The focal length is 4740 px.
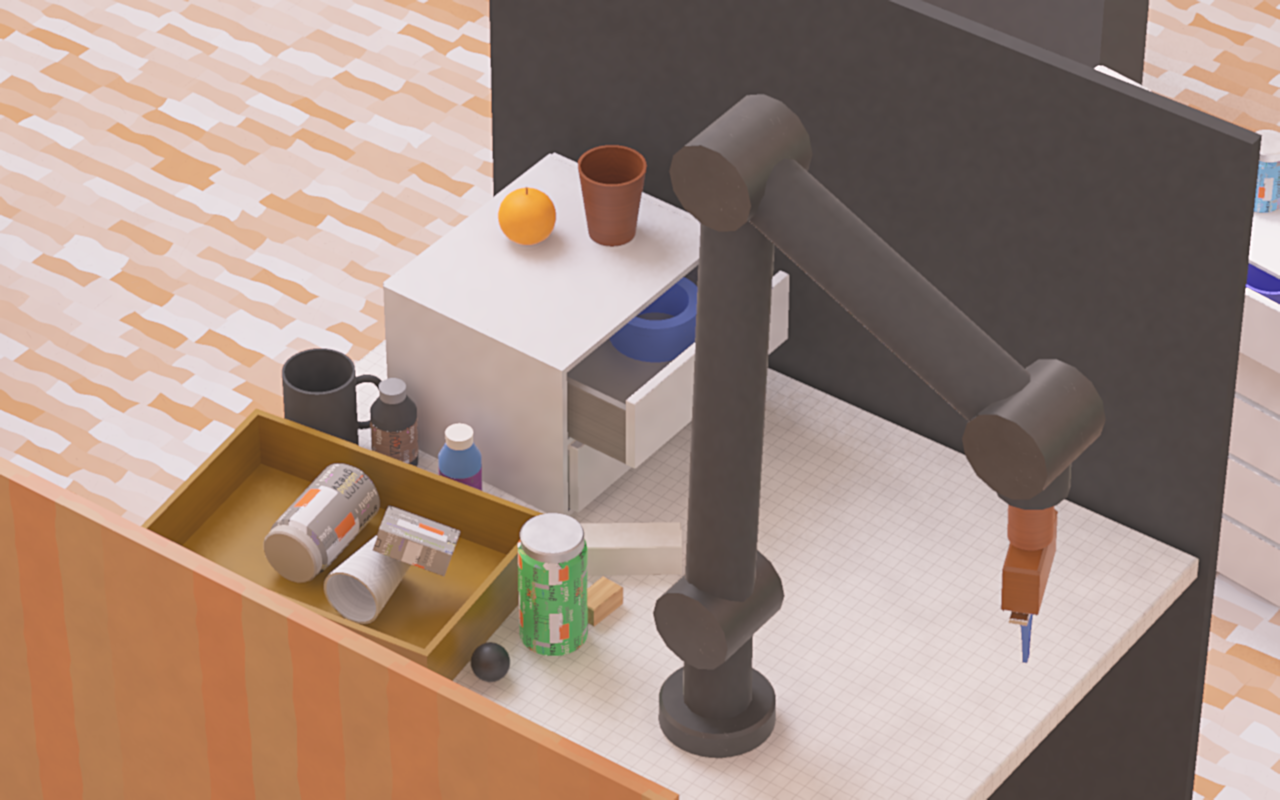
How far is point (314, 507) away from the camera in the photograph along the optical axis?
16.974 ft

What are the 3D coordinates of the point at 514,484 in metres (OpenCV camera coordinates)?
(-0.140, 0.094, 5.296)

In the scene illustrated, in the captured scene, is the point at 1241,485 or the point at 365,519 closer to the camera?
the point at 365,519

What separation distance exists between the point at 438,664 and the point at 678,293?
0.577 metres

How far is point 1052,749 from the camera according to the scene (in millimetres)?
5555

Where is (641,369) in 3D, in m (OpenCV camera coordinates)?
(0.002, -0.034, 5.302)

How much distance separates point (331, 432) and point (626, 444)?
0.363 meters

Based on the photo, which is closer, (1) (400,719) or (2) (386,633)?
(1) (400,719)

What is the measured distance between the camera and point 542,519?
5.049 m

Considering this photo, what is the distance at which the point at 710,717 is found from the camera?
4.975 meters

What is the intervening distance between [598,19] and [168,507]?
74.3 centimetres

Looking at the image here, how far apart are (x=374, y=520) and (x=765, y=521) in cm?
43.5

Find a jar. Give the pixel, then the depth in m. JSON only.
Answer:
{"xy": [553, 585], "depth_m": 5.030}

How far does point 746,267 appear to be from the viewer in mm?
4587

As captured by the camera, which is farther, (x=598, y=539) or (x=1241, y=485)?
(x=1241, y=485)

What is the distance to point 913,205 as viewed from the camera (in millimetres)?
5217

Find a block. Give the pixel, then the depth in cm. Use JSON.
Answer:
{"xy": [603, 600], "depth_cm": 513.4}

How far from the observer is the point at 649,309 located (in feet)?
17.647

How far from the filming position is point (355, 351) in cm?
699.7
